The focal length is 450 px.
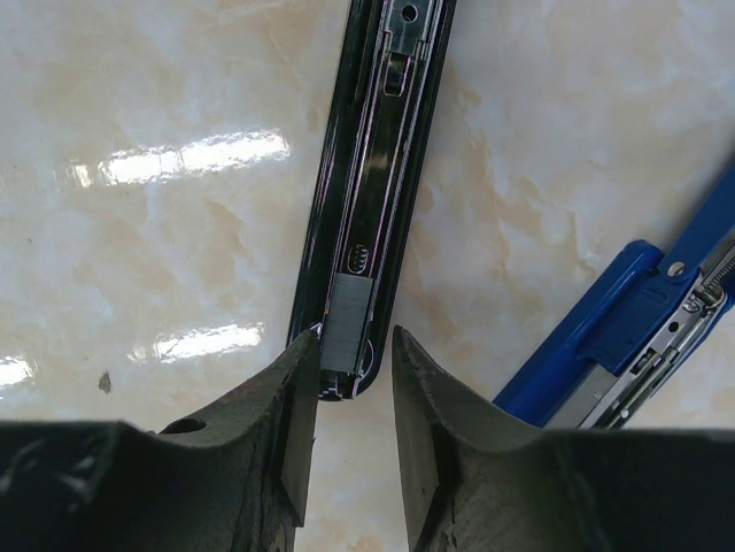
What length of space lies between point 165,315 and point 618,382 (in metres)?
0.164

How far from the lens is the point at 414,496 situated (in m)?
0.091

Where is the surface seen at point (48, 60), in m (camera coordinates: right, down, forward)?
(-0.100, -0.068, 0.139)

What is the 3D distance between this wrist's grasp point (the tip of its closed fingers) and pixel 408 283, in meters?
0.033

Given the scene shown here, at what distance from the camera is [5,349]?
164 millimetres

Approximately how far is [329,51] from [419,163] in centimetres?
4.7

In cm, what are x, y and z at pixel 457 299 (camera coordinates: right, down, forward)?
(3.5, 0.8, 17.3)

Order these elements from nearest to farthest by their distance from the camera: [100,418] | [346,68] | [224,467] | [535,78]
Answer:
1. [224,467]
2. [346,68]
3. [535,78]
4. [100,418]

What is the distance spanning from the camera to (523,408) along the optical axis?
178 millimetres

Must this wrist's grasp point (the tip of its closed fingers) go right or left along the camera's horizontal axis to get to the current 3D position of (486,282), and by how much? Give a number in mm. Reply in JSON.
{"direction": "right", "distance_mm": 49}

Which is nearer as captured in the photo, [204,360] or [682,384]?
[204,360]

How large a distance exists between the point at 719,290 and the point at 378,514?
16.0 cm

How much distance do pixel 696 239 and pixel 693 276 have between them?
0.57 inches

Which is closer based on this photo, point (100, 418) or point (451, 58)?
point (451, 58)

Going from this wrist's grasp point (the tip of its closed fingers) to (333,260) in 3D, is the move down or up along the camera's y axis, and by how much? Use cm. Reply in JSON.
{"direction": "up", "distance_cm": 2.6}

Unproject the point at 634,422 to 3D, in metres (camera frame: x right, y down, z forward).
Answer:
(0.117, 0.063, 0.196)

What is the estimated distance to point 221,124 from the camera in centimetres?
14.8

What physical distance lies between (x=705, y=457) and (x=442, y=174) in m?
0.135

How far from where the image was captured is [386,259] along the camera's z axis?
0.145 meters

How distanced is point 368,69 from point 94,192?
0.100 m

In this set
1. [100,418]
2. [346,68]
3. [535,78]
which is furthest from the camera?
[100,418]

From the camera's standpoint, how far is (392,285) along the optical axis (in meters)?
0.150

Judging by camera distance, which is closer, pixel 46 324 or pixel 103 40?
pixel 103 40

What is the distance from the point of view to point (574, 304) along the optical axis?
177 mm

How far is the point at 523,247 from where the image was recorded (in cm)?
16.9

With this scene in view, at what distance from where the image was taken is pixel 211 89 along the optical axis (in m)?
0.145

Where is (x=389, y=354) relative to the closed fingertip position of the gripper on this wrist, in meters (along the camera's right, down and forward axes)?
(0.013, 0.009, 0.028)
